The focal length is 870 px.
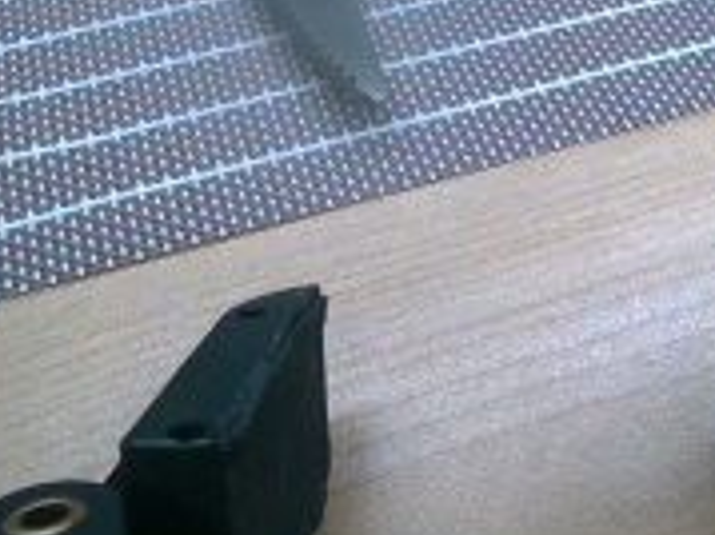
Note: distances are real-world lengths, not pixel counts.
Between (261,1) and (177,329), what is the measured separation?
0.064 meters

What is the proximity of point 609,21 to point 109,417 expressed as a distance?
100 millimetres

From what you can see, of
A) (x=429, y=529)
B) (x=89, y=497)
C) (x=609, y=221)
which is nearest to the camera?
(x=89, y=497)

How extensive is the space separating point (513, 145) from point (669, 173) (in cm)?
2.4

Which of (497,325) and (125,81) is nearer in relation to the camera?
(497,325)

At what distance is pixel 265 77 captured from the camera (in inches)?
5.68

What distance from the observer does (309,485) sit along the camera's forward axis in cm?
8.8

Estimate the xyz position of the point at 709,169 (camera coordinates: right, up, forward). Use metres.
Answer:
(0.053, 0.015, 0.127)

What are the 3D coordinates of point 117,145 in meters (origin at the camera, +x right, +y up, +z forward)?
(-0.036, 0.018, 0.139)

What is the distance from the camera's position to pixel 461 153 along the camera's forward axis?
13.2 cm

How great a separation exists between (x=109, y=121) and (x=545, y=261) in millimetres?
71

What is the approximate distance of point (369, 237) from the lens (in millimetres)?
126

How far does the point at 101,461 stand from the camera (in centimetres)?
11.1

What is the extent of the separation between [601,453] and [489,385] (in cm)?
1.7

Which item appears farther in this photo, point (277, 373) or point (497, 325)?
point (497, 325)

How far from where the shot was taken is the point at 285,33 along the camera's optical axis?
5.87 inches

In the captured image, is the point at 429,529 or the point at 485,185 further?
the point at 485,185

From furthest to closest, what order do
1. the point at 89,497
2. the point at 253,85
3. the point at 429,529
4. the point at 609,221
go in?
the point at 253,85 > the point at 609,221 > the point at 429,529 > the point at 89,497

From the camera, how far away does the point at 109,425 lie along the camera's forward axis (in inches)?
4.49

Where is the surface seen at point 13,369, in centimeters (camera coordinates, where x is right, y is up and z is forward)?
(-4.4, -1.4, 12.0)

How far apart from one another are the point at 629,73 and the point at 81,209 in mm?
87

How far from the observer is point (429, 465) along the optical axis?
107 millimetres

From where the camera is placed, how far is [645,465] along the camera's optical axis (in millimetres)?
103
